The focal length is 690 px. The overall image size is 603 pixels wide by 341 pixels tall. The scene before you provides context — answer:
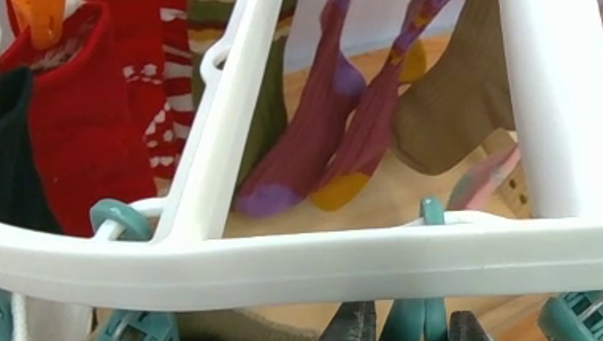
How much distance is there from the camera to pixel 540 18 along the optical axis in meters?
0.161

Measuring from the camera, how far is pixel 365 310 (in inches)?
5.05

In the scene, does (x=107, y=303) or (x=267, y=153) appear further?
(x=267, y=153)

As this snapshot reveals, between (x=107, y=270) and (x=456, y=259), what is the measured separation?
2.52 inches

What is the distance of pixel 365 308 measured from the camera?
0.128 metres

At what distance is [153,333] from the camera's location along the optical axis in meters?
0.152

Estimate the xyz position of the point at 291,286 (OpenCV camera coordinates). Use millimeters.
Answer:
(-1, 21, 122)

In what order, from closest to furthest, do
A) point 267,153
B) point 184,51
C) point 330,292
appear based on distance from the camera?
point 330,292 → point 184,51 → point 267,153

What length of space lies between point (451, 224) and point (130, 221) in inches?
2.63

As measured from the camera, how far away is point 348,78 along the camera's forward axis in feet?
1.751

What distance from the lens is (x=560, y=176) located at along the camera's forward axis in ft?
0.452

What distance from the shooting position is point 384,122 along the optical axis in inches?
23.00

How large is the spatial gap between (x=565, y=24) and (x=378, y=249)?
0.266 feet

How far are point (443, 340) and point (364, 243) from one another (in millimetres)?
24

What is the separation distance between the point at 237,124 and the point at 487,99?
39.6 centimetres

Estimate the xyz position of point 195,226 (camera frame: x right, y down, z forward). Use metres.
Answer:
(-0.021, 0.012, 0.144)

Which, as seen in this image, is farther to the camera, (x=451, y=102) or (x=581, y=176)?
(x=451, y=102)

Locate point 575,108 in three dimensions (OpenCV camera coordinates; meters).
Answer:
(0.060, -0.014, 0.145)

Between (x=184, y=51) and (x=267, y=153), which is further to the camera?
(x=267, y=153)

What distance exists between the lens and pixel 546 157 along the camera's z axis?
0.144 m

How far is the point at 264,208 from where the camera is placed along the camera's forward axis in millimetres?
629

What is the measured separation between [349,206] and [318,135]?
6.25 inches

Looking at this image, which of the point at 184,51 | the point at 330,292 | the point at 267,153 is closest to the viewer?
the point at 330,292
